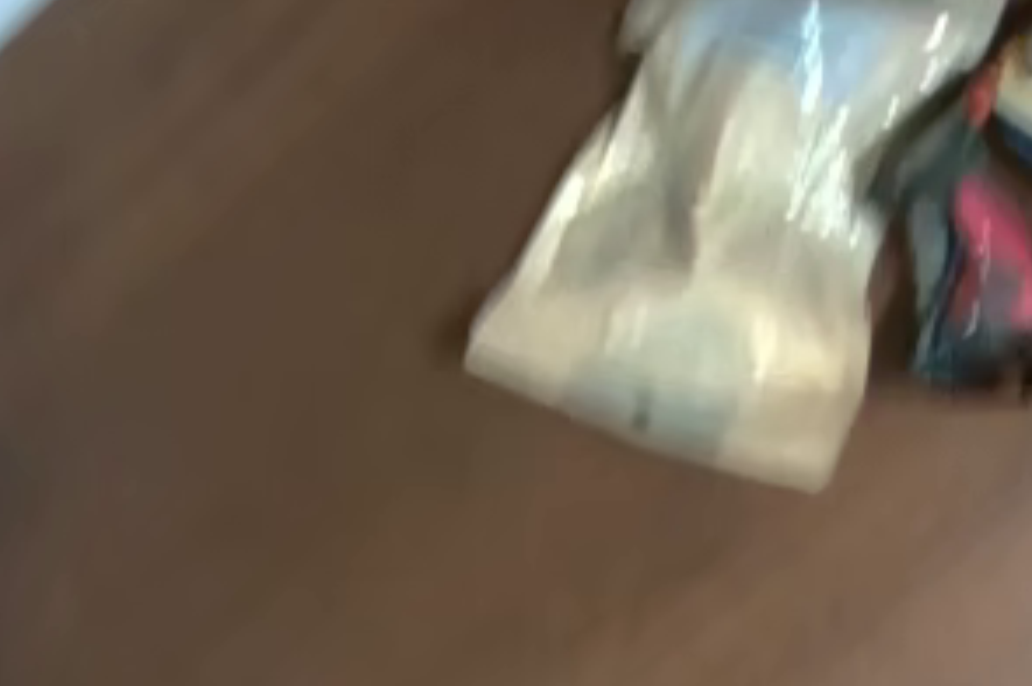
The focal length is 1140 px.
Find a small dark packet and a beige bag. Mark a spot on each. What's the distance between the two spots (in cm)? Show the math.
Small dark packet: at (1002, 337), depth ≈ 44.8 cm
Beige bag: at (676, 320), depth ≈ 45.4 cm
Offset in the image plane ≈ 12.8 cm
Depth offset = 45.4 - 44.8 = 0.6 cm
Total distance = √(offset in the image plane² + depth offset²) = √(12.8² + 0.6²) = 12.8 cm
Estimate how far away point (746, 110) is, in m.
0.454
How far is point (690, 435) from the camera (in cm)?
48.1
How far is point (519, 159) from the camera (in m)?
0.512
